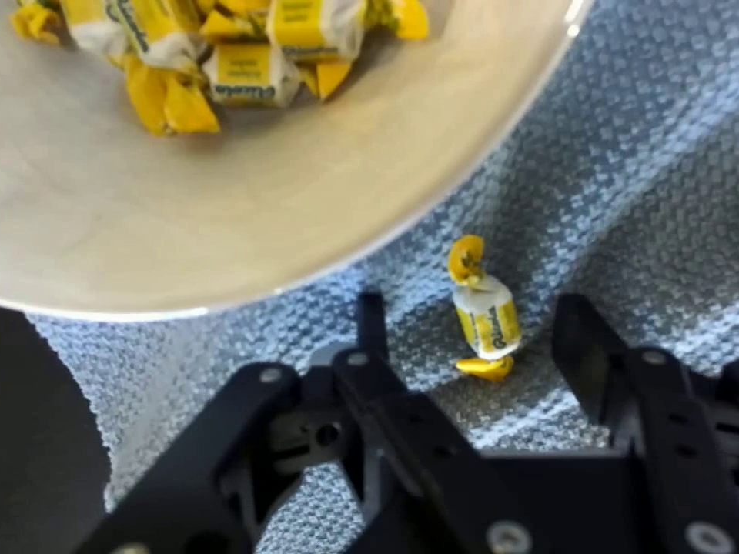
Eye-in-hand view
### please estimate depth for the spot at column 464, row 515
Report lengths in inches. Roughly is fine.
I'd estimate 3 in.

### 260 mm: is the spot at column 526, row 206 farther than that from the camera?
no

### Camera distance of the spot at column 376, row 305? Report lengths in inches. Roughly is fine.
About 6 in from the camera.

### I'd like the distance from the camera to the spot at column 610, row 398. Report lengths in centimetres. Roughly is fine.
Depth: 13 cm.

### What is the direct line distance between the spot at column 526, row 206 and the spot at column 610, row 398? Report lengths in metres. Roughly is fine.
About 0.06 m, straight-line.

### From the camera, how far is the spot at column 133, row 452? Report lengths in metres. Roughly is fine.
About 0.17 m.

